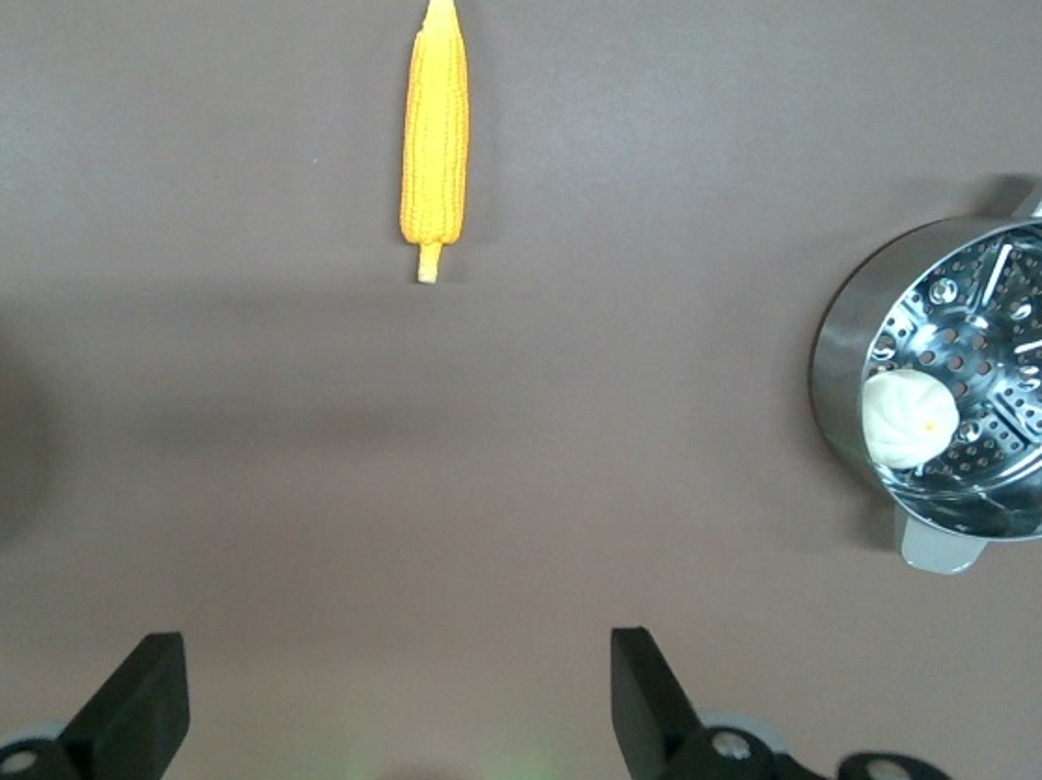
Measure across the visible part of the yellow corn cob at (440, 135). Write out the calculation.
Real size ≈ 4.5 cm
Edge pixels: (406, 134), (468, 137)
Size in pixels = √((468 - 406)² + (137 - 134)²) = 62 px
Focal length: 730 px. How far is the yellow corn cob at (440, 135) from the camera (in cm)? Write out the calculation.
Depth = focal length × real size / size in pixels = 730 × 4.5 / 62 = 53.0 cm
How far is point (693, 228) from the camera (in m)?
0.567
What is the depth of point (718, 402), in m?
0.600
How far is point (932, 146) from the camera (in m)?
0.543
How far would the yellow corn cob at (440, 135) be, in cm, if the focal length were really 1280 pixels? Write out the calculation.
Depth = focal length × real size / size in pixels = 1280 × 4.5 / 62 = 92.9 cm
